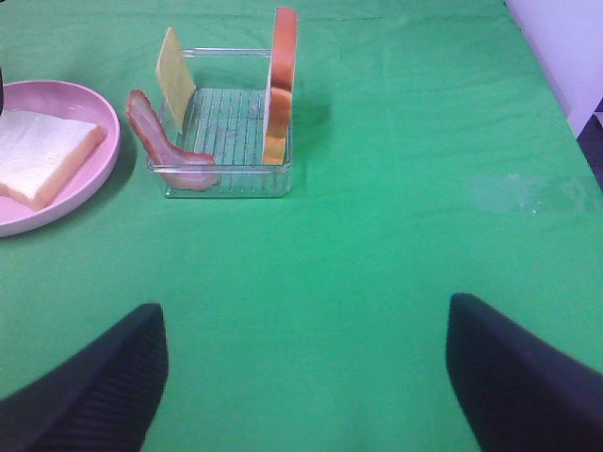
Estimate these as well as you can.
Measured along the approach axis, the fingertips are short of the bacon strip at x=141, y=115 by 323 millimeters.
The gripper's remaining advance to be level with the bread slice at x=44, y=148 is 356 millimeters.
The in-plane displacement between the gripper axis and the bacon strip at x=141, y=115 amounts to 135 millimeters left and 0 millimeters up.
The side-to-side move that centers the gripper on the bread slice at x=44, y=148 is 242 millimeters left.
